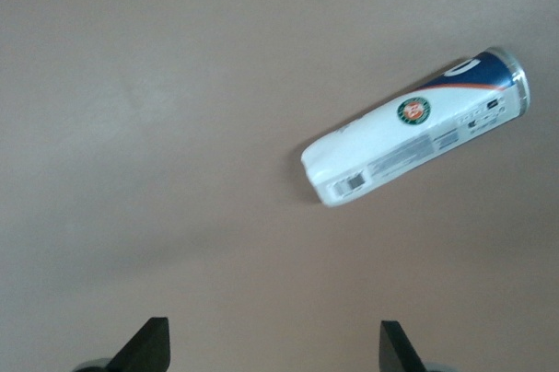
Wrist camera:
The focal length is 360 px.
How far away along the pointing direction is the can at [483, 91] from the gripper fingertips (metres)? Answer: about 0.174 metres
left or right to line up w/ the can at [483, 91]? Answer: right
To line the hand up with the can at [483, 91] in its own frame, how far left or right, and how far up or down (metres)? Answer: 0.181 metres right and 0.152 metres up
